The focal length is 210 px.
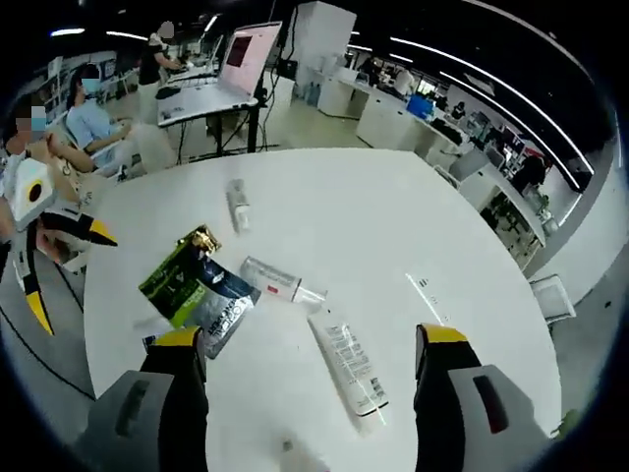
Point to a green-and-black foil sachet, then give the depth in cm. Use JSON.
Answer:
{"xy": [197, 288], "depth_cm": 25.7}

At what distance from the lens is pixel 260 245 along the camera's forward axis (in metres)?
0.338

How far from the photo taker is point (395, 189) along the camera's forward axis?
0.563m

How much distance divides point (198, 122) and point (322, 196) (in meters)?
1.594

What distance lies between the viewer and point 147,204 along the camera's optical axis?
0.334 meters

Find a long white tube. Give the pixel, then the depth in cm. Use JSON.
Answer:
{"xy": [347, 365], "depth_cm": 21.9}

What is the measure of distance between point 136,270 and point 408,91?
542.5 cm

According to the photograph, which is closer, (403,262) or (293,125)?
(403,262)

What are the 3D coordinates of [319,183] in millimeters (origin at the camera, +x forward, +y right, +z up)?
(489, 24, 128)

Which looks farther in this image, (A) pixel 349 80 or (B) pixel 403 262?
(A) pixel 349 80

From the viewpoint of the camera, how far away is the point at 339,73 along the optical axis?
264.5 centimetres

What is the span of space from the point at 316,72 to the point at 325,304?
4124mm

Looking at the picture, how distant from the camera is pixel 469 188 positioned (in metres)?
1.541

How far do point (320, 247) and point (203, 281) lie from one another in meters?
0.202

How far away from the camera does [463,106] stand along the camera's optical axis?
3460mm

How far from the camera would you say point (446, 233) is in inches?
19.14

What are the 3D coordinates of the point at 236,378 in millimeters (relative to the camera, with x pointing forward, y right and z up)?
(199, -90, -172)

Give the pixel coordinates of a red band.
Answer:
(276, 281)

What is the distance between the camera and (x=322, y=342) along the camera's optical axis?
25.0 centimetres

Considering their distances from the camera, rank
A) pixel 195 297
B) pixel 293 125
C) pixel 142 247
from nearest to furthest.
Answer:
1. pixel 195 297
2. pixel 142 247
3. pixel 293 125
